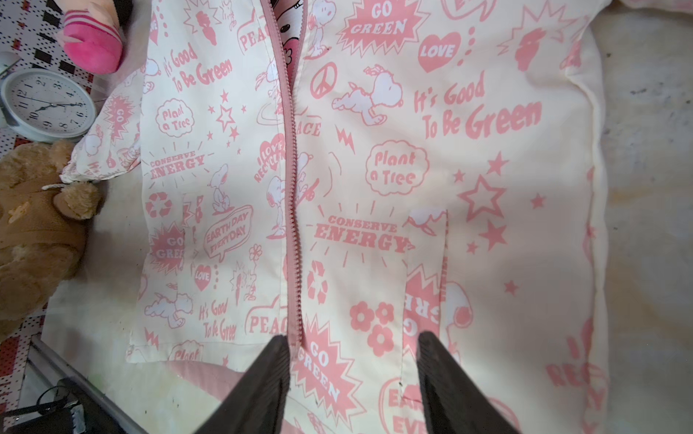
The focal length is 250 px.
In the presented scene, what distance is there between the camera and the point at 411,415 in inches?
5.75

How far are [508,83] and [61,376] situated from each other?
709 mm

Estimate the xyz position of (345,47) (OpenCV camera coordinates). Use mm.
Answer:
(-1, -131, 204)

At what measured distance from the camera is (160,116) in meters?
0.281

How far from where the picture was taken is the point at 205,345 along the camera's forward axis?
0.811 ft

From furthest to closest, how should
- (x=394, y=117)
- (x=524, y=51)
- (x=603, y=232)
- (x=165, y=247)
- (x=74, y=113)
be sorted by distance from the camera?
1. (x=74, y=113)
2. (x=165, y=247)
3. (x=394, y=117)
4. (x=524, y=51)
5. (x=603, y=232)

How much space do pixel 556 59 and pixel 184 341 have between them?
14.64 inches

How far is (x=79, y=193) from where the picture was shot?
41.2 centimetres

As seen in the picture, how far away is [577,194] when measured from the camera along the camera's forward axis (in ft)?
0.380

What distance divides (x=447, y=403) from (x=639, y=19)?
18.0cm

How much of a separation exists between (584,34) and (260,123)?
0.233 metres

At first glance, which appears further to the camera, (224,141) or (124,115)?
(124,115)

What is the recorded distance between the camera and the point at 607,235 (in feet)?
0.361

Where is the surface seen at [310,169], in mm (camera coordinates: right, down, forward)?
(-29, -36, 203)

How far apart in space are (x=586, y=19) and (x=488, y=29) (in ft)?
0.149

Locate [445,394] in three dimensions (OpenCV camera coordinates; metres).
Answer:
(0.028, 0.047, 0.070)

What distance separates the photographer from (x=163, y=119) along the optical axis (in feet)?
0.919

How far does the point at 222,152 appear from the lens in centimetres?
26.3

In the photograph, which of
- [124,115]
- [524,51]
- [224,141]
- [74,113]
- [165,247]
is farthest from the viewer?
[74,113]

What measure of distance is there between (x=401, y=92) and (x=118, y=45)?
58.4cm

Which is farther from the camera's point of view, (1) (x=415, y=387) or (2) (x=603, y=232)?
(1) (x=415, y=387)

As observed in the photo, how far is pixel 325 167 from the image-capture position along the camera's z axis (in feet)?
0.647

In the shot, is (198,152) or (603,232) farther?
(198,152)
